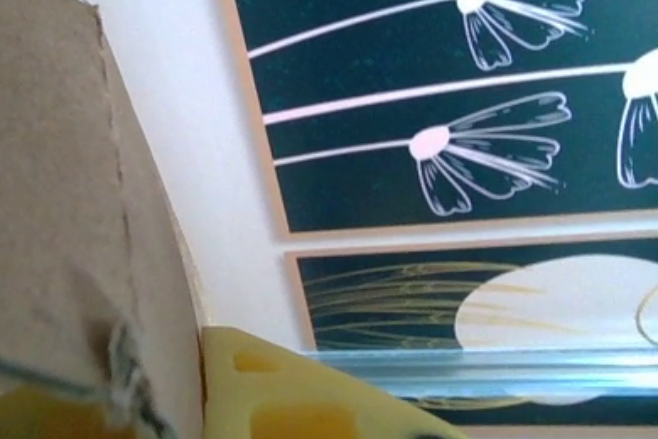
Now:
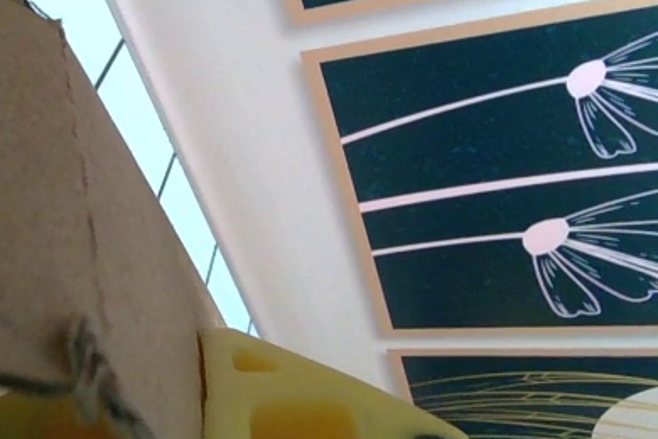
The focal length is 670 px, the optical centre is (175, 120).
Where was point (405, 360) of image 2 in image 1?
[300, 261]
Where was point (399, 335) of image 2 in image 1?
[295, 238]
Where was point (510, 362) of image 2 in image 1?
[392, 257]
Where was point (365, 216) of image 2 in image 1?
[268, 128]
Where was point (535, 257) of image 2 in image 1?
[419, 162]
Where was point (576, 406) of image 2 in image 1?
[445, 292]
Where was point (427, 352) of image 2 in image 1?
[320, 252]
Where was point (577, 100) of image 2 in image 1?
[465, 15]
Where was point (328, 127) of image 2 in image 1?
[236, 41]
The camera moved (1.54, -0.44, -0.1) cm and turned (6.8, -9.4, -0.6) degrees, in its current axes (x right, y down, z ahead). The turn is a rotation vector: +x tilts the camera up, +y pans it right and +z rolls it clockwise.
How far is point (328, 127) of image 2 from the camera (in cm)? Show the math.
Match in image 1: (236, 41)
Lens distortion: small
With the camera's turn undone = (236, 41) rotated by (-6.8, 9.4, 0.6) degrees = (349, 121)
Parallax in x = 349 − 328 = 21 px
Pixels from centre = 349 − 175 = 174 px
Depth = (focal length × move right − pixels from centre × move ahead) ÷ parallax = (670 × 1.54 − 174 × (-0.1)) ÷ 21 = (1031.8 − (-17.4)) ÷ 21 = 1049.2 ÷ 21 = 50.0 cm
